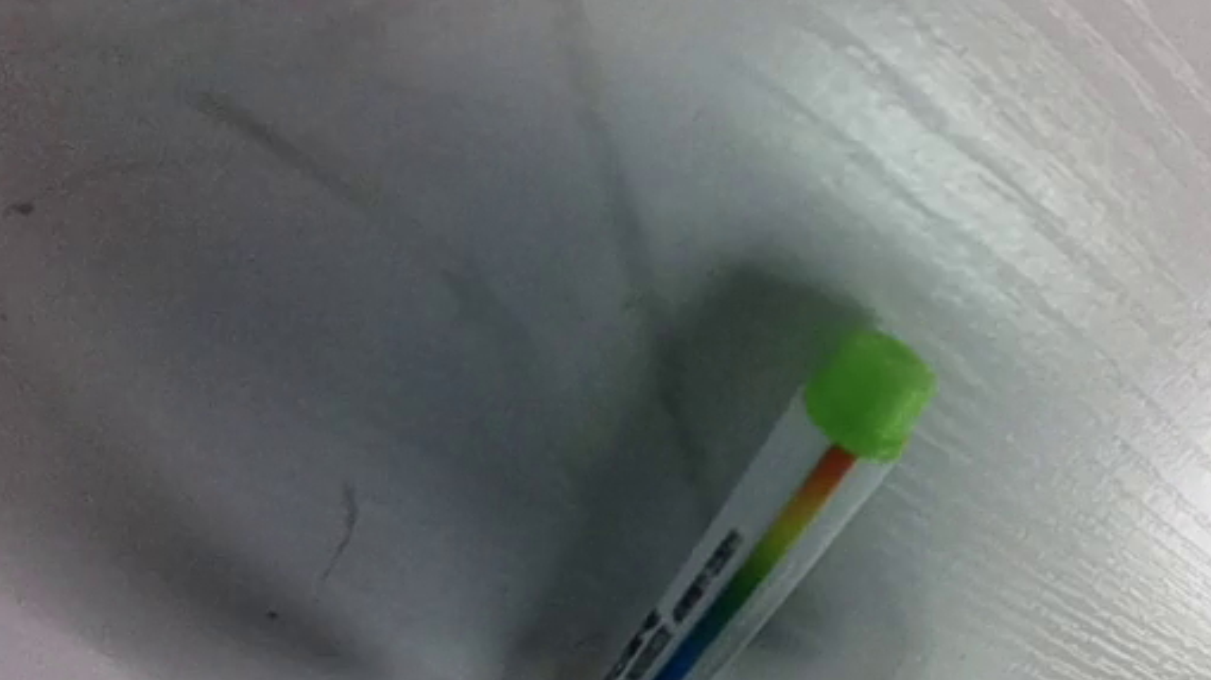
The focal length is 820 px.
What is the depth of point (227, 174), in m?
0.064
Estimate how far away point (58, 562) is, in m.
0.091
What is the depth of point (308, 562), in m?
0.091
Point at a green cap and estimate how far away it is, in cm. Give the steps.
Pixel: (864, 398)
Opposite edges: (837, 443), (903, 344)
Size in pixels = √((903 - 837)² + (443 - 344)²) = 119 px
Actual size ≈ 1.1 cm
Distance = focal length × actual size / size in pixels = 820 × 1.1 / 119 = 7.6 cm
